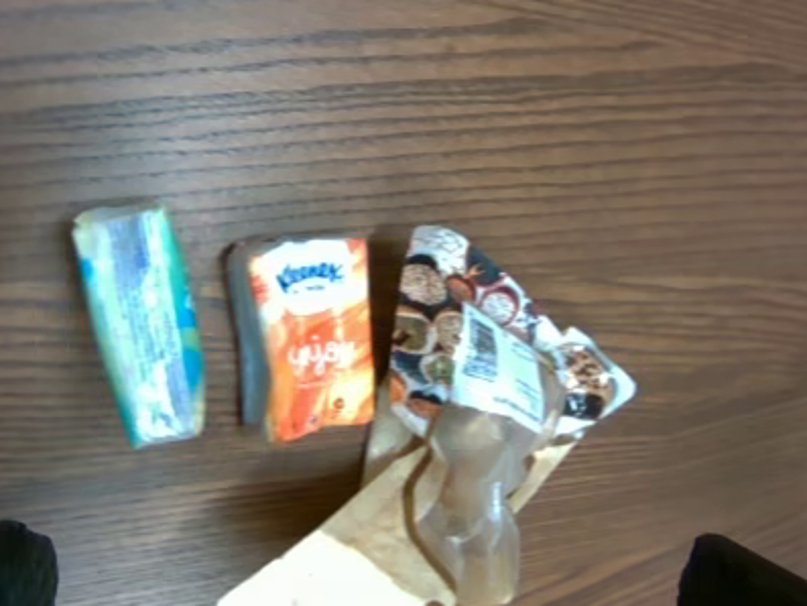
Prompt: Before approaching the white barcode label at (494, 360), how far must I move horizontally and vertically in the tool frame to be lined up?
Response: Right: 5.1 centimeters; down: 4.9 centimeters

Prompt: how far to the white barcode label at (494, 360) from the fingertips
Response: Around 16.5 centimeters

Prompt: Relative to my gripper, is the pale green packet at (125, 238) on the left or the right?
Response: Left

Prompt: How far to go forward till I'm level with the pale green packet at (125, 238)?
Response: Around 11.6 centimeters

